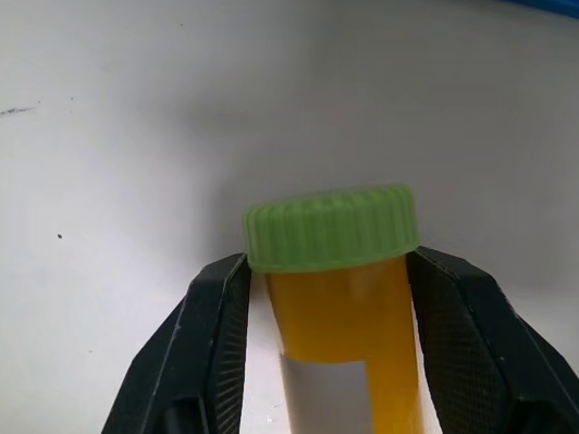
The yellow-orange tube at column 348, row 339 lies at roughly 8.5 cm from the camera.
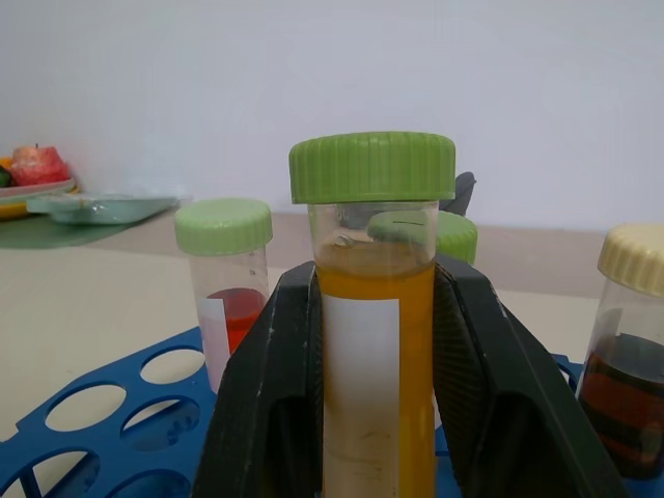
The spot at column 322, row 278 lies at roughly 8.1 cm from the camera.
